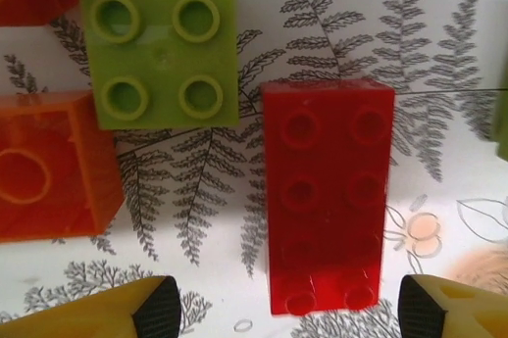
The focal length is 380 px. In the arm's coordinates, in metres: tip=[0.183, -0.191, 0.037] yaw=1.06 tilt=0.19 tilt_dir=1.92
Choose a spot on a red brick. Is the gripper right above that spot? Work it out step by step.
Red brick: at (328, 192)
Where the gripper would land: (284, 271)
Offset right in the image ≈ 0.011 m
Offset up in the image ≈ 0.022 m
Image right, in the arm's axes = (cos(yaw), sin(yaw)) = (cos(1.06), sin(1.06)) = (0.489, 0.872)
Image up, in the arm's axes = (-sin(yaw), cos(yaw)) = (-0.872, 0.489)
Move = offset right × image right + offset up × image up = 0.011 × (0.489, 0.872) + 0.022 × (-0.872, 0.489) = (-0.014, 0.020) m
New position = tip + move = (0.183, -0.191) + (-0.014, 0.020) = (0.169, -0.171) m
Distance to move = √((-0.014)² + 0.020²) = 0.024 m
Lined up (within 0.02 m)? 0.024 ≥ 0.02, so no
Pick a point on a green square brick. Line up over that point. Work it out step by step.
Green square brick: at (162, 50)
Where the gripper would land: (284, 271)
Offset right in the image ≈ -0.026 m
Offset up in the image ≈ 0.058 m
Image right, in the arm's axes = (cos(yaw), sin(yaw)) = (cos(1.06), sin(1.06)) = (0.489, 0.872)
Image up, in the arm's axes = (-sin(yaw), cos(yaw)) = (-0.872, 0.489)
Move = offset right × image right + offset up × image up = -0.026 × (0.489, 0.872) + 0.058 × (-0.872, 0.489) = (-0.063, 0.006) m
New position = tip + move = (0.183, -0.191) + (-0.063, 0.006) = (0.120, -0.185) m
Distance to move = √((-0.063)² + 0.006²) = 0.063 m
Already lined up (within 0.02 m)? 0.063 ≥ 0.02, so no
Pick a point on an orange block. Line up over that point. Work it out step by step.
Orange block: at (32, 168)
Where the gripper would land: (284, 271)
Offset right in the image ≈ -0.058 m
Offset up in the image ≈ 0.032 m
Image right, in the arm's axes = (cos(yaw), sin(yaw)) = (cos(1.06), sin(1.06)) = (0.489, 0.872)
Image up, in the arm's axes = (-sin(yaw), cos(yaw)) = (-0.872, 0.489)
Move = offset right × image right + offset up × image up = -0.058 × (0.489, 0.872) + 0.032 × (-0.872, 0.489) = (-0.056, -0.035) m
New position = tip + move = (0.183, -0.191) + (-0.056, -0.035) = (0.127, -0.226) m
Distance to move = √((-0.056)² + (-0.035)²) = 0.066 m
Already lined up (within 0.02 m)? 0.066 ≥ 0.02, so no
